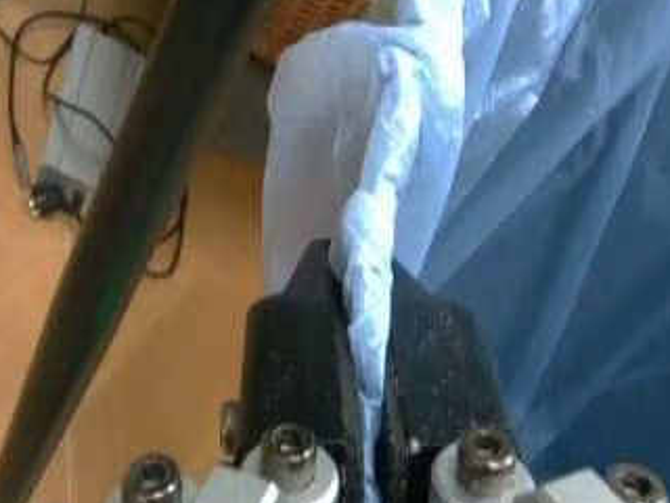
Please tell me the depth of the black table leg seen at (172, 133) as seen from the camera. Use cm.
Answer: about 37.7 cm
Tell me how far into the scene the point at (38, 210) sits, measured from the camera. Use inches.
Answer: about 36.4 in
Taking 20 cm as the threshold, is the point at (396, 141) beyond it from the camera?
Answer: nope
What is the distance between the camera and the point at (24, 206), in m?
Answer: about 0.920 m
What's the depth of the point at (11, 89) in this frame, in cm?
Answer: about 100.3 cm
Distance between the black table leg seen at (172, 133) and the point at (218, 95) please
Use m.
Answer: about 0.031 m
